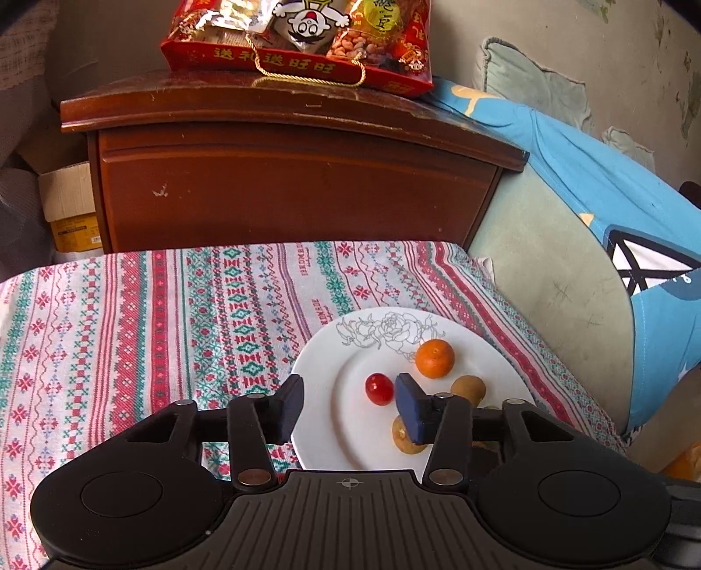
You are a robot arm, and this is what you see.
- Tell me which of the red snack bag at pixel (302, 39) and the surface at (231, 283) is more distant from the lens.
- The red snack bag at pixel (302, 39).
- Tell me how far into the scene the patterned cloth at pixel (131, 333) sits, measured from the camera. Give it in metres. Roughly is fine.
- I'd estimate 0.22 m.
- is the surface at (224, 272) more distant from the lens than the tomato at pixel (380, 388)
Answer yes or no.
- yes
- Please compare the surface at (400, 549) and the brown wooden cabinet at pixel (285, 188) and say which is nearer to the camera.
- The surface at (400, 549), by the look of it.
- Guess how far the surface at (349, 342) is from the lens. Give it in metres. Roughly is fine.
- 0.25 m.
- The surface at (270, 134) is how far from the camera, in metres? Roughly is fine.
- Its depth is about 0.25 m.
